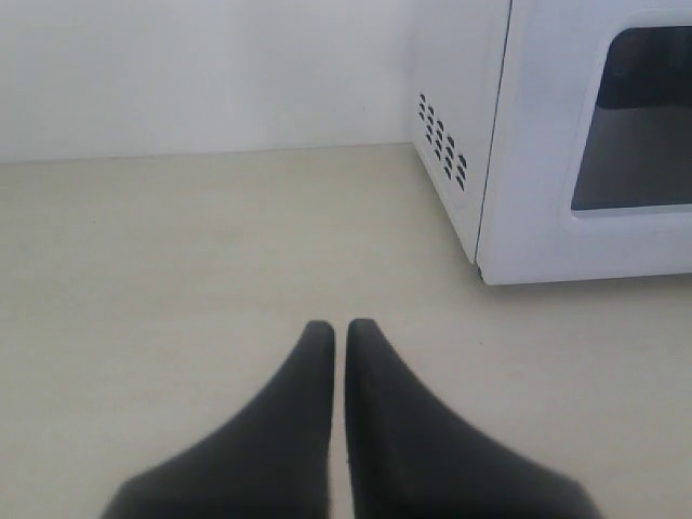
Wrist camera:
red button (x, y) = No red button in view.
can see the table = Yes.
